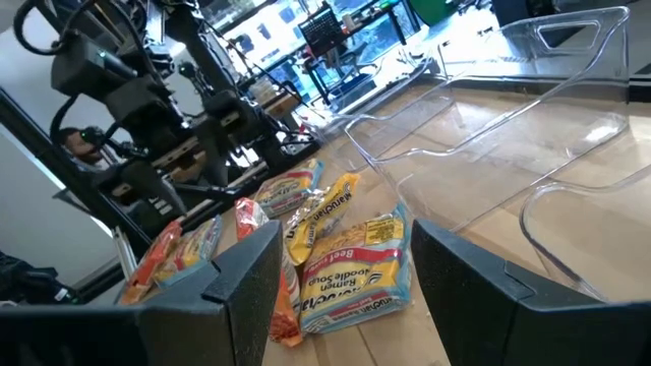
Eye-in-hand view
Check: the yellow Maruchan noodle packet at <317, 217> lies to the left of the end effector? yes
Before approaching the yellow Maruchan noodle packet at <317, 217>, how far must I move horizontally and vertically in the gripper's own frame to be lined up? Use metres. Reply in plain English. You'd move 0.017 m to the left and 0.111 m down.
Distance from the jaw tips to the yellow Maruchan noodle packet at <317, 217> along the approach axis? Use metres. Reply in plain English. Approximately 0.238 m.
